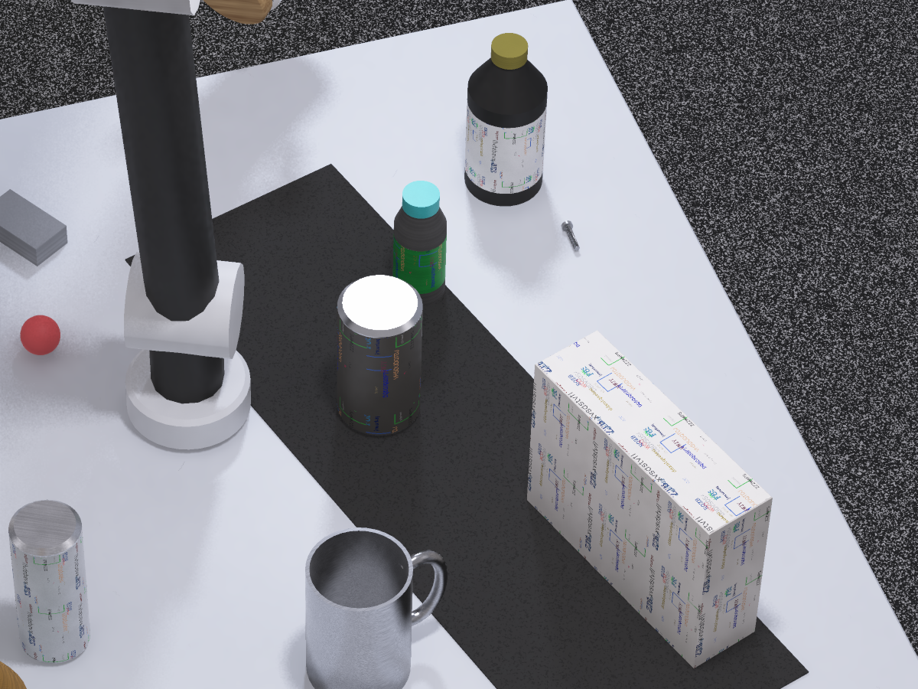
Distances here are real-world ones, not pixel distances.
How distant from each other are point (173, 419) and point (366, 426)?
152mm

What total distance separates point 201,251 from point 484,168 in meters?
0.397

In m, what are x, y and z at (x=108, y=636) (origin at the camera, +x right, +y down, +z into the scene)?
(-0.264, 0.219, 2.777)

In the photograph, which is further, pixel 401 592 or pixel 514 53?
pixel 514 53

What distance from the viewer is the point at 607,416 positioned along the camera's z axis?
2726mm

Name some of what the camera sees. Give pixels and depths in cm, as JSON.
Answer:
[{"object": "can", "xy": [50, 580], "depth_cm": 268.2}, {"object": "mug", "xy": [364, 608], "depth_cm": 265.6}]

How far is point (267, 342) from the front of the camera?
298.1 centimetres

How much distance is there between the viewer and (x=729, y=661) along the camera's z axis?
2.774 metres

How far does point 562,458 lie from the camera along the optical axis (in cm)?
279.2

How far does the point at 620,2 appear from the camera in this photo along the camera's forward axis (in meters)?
4.370

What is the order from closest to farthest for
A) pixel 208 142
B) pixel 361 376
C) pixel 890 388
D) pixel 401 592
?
pixel 401 592 → pixel 361 376 → pixel 208 142 → pixel 890 388

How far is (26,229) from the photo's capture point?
3035mm

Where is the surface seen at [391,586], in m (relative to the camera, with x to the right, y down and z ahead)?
(-0.050, 0.179, 2.739)

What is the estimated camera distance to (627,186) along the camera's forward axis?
311.5cm

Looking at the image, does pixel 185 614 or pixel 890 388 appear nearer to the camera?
pixel 185 614

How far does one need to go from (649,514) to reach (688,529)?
0.049 metres

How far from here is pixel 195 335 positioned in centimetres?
281.7

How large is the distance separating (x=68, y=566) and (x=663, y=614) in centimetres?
44.7
